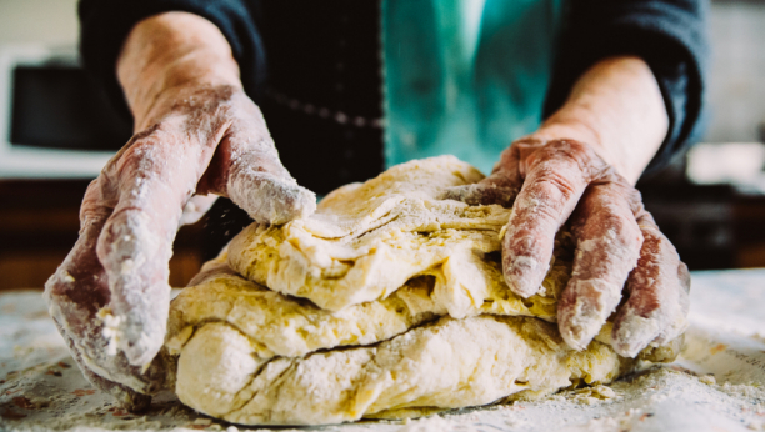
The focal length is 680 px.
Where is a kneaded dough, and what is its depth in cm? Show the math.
Location: (376, 314)
Edges: (170, 328), (673, 351)
Span in pixels = √((673 - 170)² + (351 - 328)²) = 504 px
True span ≈ 26.0 cm
Distance from the camera = focal length · true span / span in pixels = 680 · 26.0 / 504 = 35.1 cm
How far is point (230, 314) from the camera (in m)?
0.346
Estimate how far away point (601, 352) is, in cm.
38.5
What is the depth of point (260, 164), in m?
0.368
